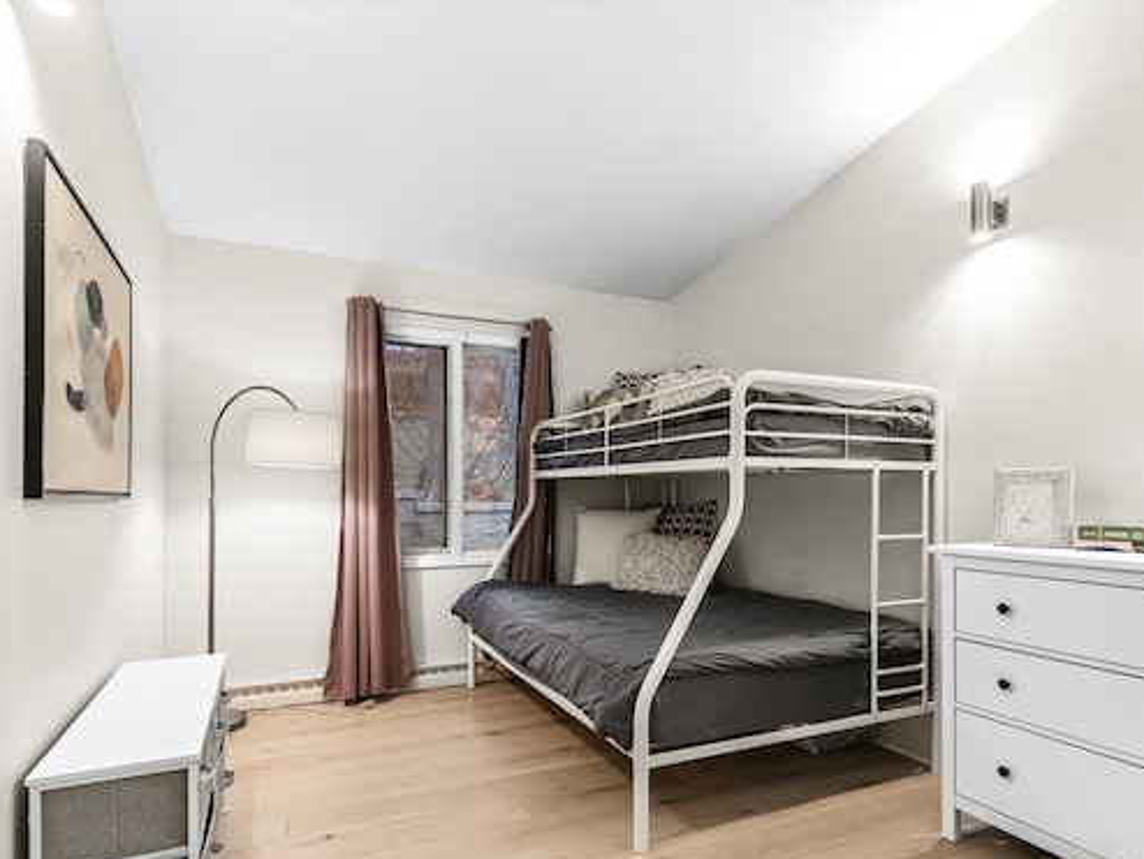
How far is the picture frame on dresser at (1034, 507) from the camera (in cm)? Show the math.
Edge pixels: (993, 507), (1074, 507)
Physical size ≈ 25.7 cm
Size in the image = 1074 - 993 = 81 px
Focal length ≈ 680 px
Distance from the camera = focal length · physical size / size in the image = 680 · 25.7 / 81 = 215.8 cm
